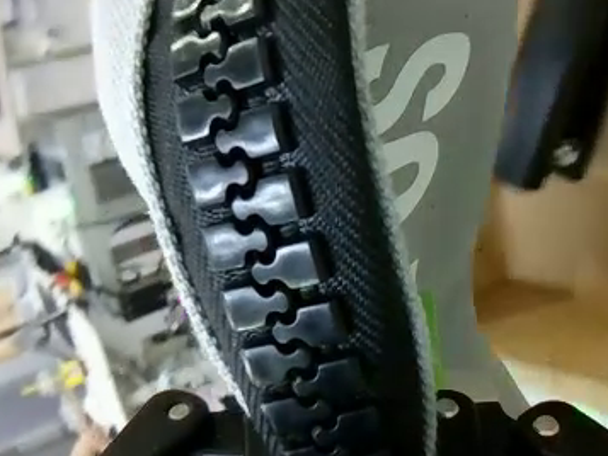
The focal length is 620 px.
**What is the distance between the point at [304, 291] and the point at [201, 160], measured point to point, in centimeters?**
2.2cm

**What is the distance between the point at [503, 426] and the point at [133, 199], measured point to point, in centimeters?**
197.7cm

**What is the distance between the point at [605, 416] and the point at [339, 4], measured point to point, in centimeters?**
21.7cm

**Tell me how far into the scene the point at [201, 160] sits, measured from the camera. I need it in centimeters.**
8.1cm

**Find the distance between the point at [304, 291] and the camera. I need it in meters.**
0.082m

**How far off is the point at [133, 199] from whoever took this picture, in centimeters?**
199.3cm

